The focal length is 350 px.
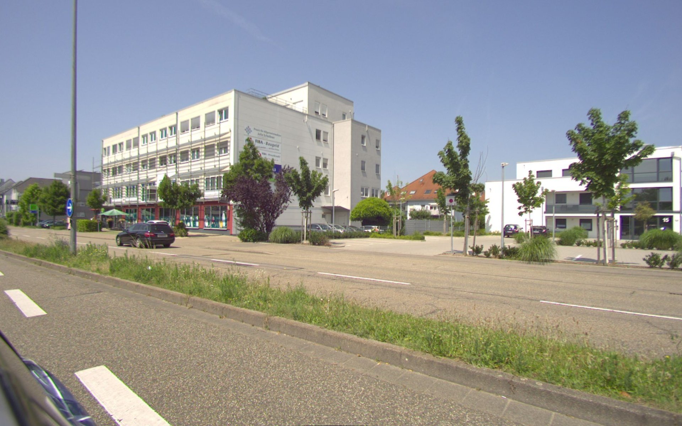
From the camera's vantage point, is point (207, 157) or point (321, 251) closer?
point (321, 251)

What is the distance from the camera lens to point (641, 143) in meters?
11.3

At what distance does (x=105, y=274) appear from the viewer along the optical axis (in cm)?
832

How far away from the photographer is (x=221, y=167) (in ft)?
119

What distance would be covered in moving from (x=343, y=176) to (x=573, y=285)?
37.4 m

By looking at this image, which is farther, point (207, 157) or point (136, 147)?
point (136, 147)

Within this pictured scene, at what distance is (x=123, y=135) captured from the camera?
53.0 meters

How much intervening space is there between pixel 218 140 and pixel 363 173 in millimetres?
19193

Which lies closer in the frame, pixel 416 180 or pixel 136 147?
pixel 136 147

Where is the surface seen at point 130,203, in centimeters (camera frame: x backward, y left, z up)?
(-4777, 2767, 104)

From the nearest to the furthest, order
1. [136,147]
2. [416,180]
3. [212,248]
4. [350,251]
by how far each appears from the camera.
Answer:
[350,251] < [212,248] < [136,147] < [416,180]

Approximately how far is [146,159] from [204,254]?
119 feet

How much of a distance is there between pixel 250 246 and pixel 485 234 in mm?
32403

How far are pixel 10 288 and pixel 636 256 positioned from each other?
74.7 feet

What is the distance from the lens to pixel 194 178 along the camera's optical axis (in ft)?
131

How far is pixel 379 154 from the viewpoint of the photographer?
166ft

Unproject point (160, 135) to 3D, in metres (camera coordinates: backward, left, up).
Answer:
(-45.60, 22.60, 9.57)

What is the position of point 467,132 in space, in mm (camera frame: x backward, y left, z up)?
(-14976, -5552, 3255)

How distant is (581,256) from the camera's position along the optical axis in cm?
1599

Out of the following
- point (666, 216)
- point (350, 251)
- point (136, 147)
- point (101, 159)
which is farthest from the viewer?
point (101, 159)

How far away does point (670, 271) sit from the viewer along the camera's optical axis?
10.8 m

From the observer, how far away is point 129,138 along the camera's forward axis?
5165 centimetres

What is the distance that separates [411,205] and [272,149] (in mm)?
38702
